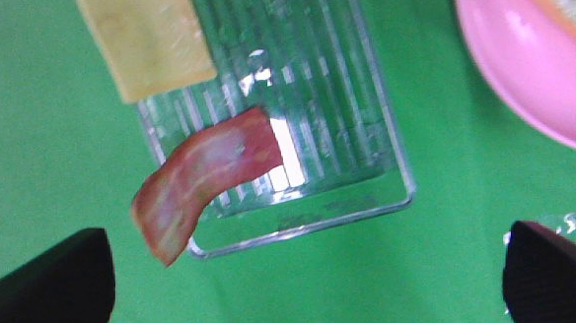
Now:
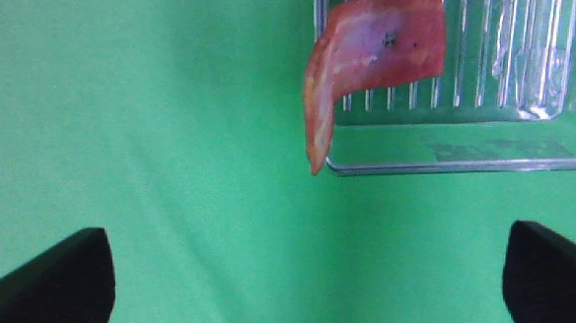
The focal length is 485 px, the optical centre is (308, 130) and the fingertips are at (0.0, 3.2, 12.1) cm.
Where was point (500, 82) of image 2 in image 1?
[332, 158]
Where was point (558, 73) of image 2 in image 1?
[374, 141]
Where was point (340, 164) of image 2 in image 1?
[208, 250]
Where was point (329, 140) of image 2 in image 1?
[188, 236]
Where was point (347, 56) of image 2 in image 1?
[209, 169]
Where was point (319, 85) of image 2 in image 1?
[153, 207]
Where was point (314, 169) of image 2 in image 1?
[166, 263]
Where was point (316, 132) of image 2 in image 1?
[159, 238]
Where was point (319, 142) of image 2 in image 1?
[166, 243]
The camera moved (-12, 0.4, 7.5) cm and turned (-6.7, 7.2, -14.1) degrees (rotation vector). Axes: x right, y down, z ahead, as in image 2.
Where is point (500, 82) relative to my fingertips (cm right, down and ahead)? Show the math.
Same point in image 1: (332, 158)
Lens distortion: small
Corrected for the turn = (332, 158) rotated by (6.7, -7.2, 14.1) degrees = (271, 99)
Parallax in x = 271 - 500 = -229 px
Pixels from centre = 271 - 308 = -37 px
Depth = (focal length * move right - pixels from centre * move ahead) / parallax = (485 * (-12) - (-37) * 7.5) / (-229) = (-5820 - (-277.5)) / (-229) = -5542.5 / (-229) = 24.2 cm
Right of the camera = (x - centre x) * depth / focal length = (500 - 308) * 24.2 / 485 = 9.6 cm
Down from the camera = (y - centre y) * depth / focal length = (82 - 130) * 24.2 / 485 = -2.4 cm
From the fingertips = (right, down, depth) - fingertips = (9.6, -2.4, 24.2) - (0.0, 3.2, 12.1) = (9.6, -5.6, 12.1) cm
Is that point where the fingertips would close? no
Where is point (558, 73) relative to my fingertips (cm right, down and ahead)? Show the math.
Same point in image 1: (374, 141)
Lens distortion: small
Corrected for the turn = (374, 141) rotated by (6.7, -7.2, 14.1) degrees = (316, 93)
Parallax in x = 316 - 558 = -242 px
Pixels from centre = 316 - 308 = 8 px
Depth = (focal length * move right - pixels from centre * move ahead) / parallax = (485 * (-12) - 8 * 7.5) / (-242) = (-5820 - 60) / (-242) = -5880 / (-242) = 24.3 cm
Right of the camera = (x - centre x) * depth / focal length = (558 - 308) * 24.3 / 485 = 12.5 cm
Down from the camera = (y - centre y) * depth / focal length = (73 - 130) * 24.3 / 485 = -2.9 cm
From the fingertips = (right, down, depth) - fingertips = (12.5, -2.9, 24.3) - (0.0, 3.2, 12.1) = (12.5, -6.1, 12.2) cm
Is that point where the fingertips would close? no
